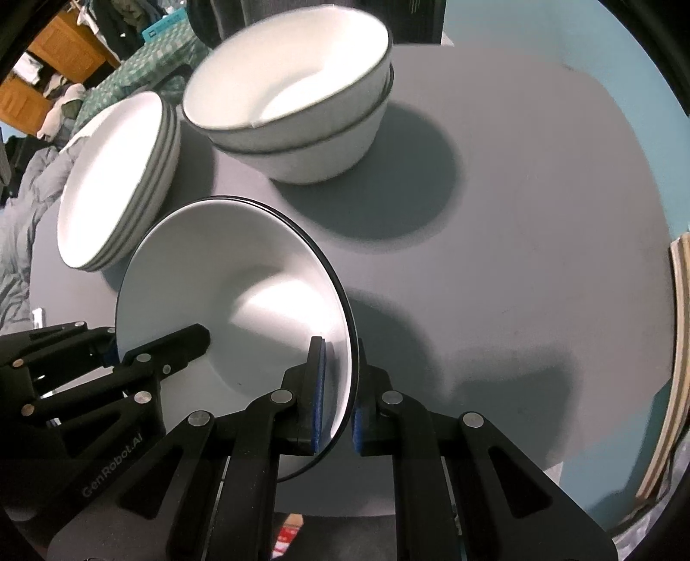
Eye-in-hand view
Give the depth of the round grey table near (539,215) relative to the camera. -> 15.0 centimeters.
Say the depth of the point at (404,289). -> Looks like 16.1 centimeters.
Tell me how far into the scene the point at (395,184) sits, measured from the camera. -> 16.8 centimeters or so.
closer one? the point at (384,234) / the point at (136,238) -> Should be the point at (384,234).
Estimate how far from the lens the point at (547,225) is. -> It's 14.8 centimeters away.
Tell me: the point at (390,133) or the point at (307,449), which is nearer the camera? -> The point at (307,449), by the look of it.
